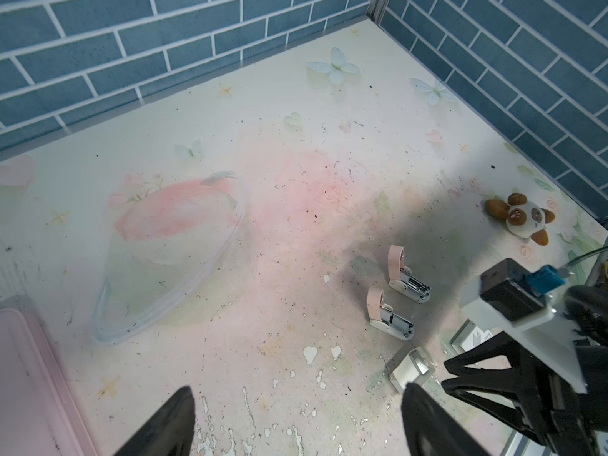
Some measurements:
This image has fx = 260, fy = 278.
Figure out if the end effector must move up or down in its own image frame to point at the pink tray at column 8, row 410. Return JSON. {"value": "down"}
Suppose you drive the end effector forward by 5 inches. Would you still come up short of the pink tray? Return JSON. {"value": false}
For alignment with the pink tray, is a left correction of the hand required? Return JSON. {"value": true}
